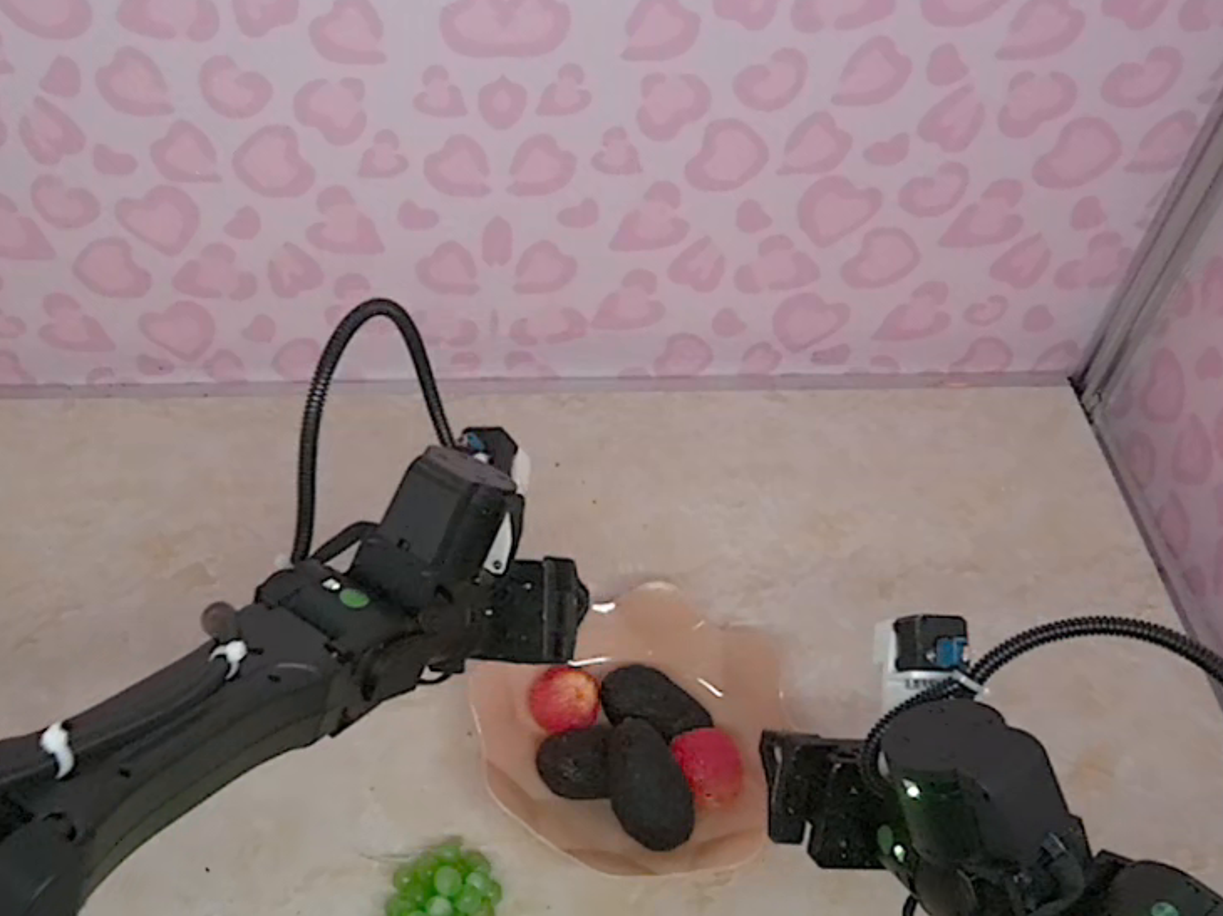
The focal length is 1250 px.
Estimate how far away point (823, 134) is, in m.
1.063
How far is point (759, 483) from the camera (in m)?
1.157
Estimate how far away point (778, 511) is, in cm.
114.0
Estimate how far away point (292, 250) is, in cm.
115.1
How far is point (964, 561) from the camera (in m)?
1.099
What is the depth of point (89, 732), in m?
0.519
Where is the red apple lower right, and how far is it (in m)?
(714, 769), 0.900 m
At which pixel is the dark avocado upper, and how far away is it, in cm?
(573, 762), 91.6 cm
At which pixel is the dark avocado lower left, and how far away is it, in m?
(647, 786), 0.878 m
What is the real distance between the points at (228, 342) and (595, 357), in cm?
36.3
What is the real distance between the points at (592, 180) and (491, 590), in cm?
47.7
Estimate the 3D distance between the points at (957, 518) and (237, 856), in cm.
69.8
